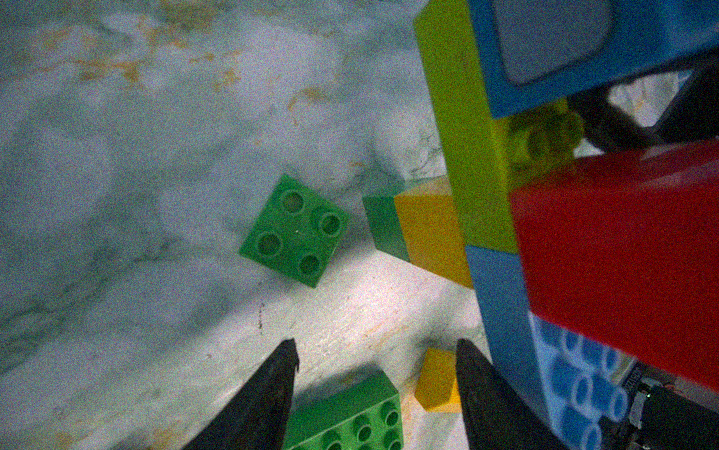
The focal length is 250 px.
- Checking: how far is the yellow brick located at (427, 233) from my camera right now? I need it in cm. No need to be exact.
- ~10 centimetres
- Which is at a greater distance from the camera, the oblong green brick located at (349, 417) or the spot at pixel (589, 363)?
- the oblong green brick located at (349, 417)
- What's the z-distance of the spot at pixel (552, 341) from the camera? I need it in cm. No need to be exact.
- ~7 centimetres
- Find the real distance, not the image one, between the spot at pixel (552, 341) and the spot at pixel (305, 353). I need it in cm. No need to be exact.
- ~12 centimetres
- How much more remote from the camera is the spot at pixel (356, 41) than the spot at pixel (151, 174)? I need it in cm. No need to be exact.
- ~3 centimetres
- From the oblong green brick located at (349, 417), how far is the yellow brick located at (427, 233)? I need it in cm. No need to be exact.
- ~10 centimetres
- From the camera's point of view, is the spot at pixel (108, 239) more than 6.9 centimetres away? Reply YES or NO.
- YES
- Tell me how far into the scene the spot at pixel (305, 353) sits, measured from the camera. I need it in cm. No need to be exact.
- ~14 centimetres
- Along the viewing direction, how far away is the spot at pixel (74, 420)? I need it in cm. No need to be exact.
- ~10 centimetres
